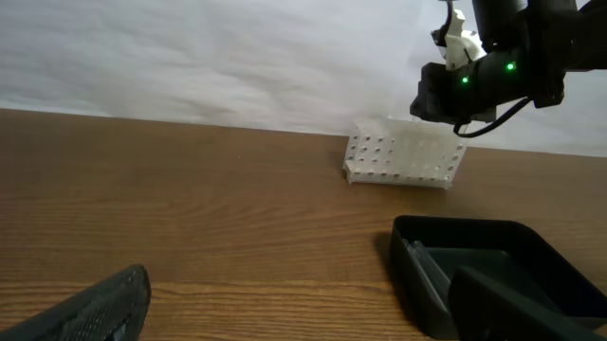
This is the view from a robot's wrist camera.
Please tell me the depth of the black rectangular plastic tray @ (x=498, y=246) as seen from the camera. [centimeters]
38.8
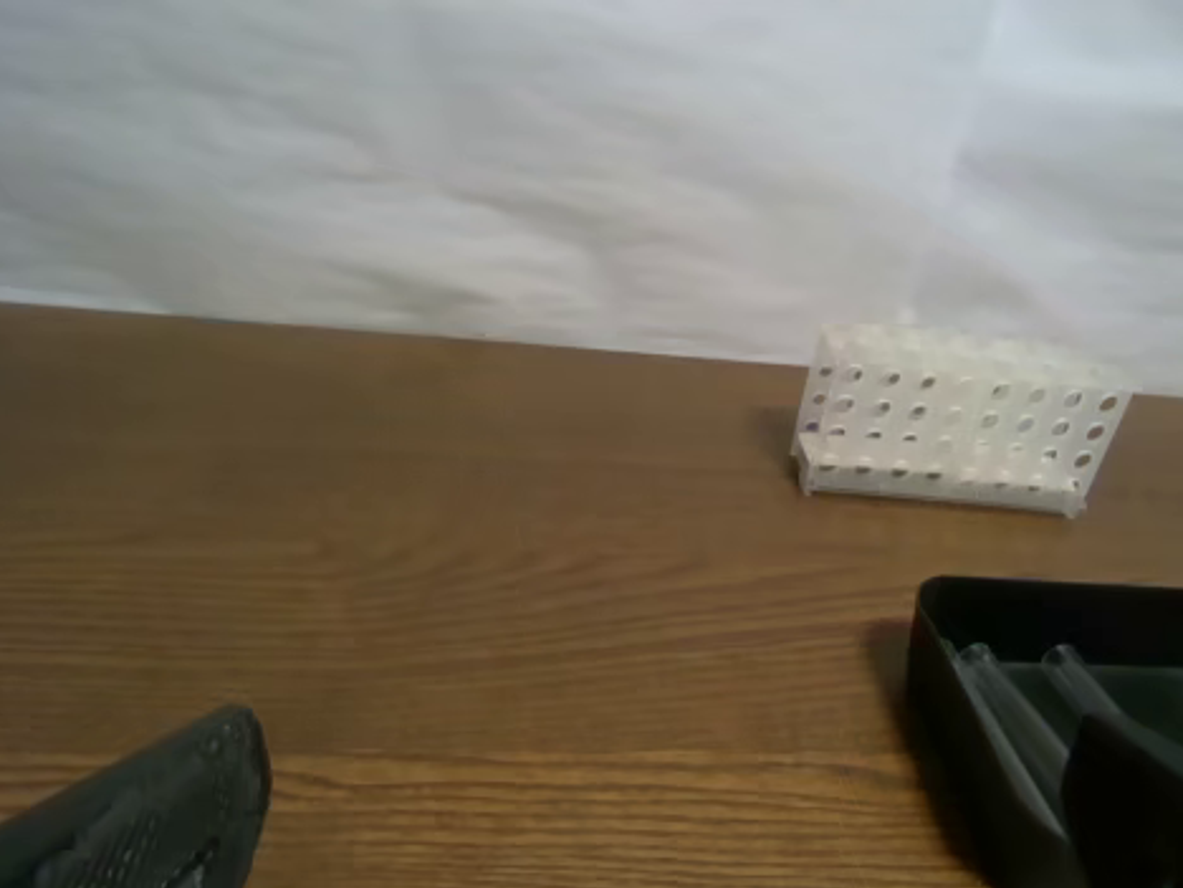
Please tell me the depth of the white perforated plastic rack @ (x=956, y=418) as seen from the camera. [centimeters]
48.2
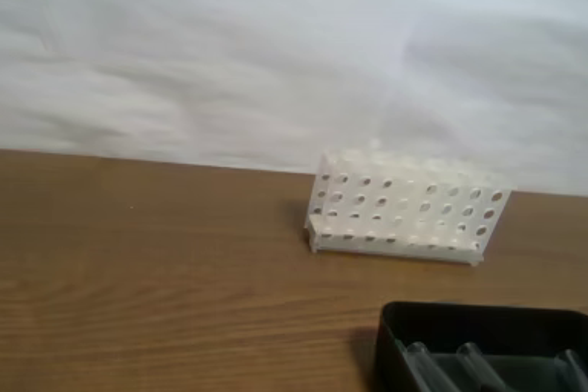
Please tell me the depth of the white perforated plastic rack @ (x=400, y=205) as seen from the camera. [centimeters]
48.1
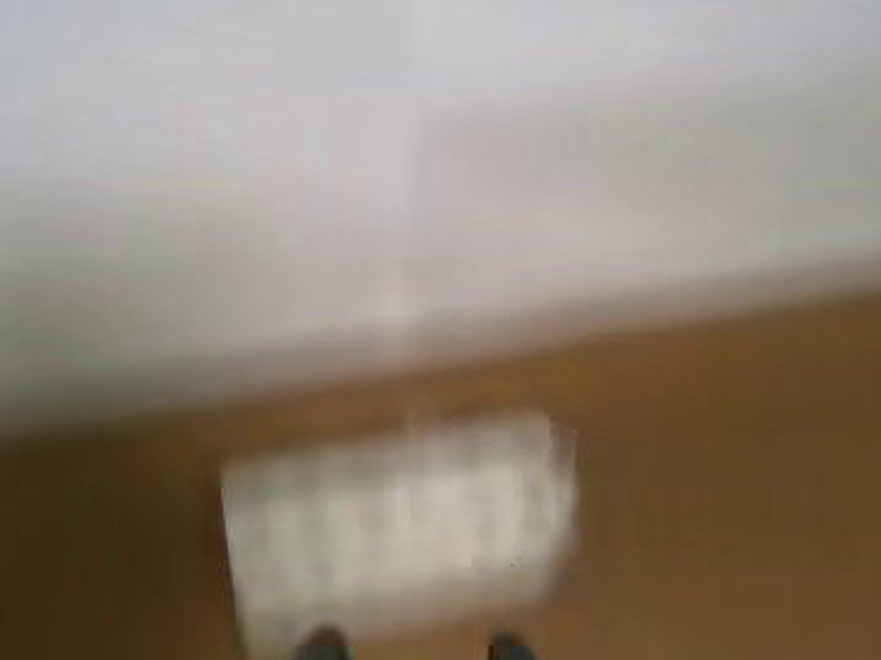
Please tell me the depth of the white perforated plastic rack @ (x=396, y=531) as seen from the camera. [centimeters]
41.1
